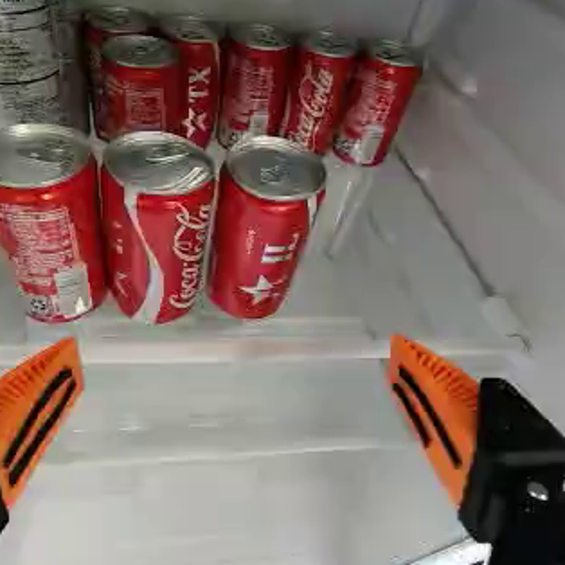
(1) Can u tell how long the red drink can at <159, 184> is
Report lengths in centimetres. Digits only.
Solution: 10.9
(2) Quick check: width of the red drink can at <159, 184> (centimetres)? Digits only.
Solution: 5.4
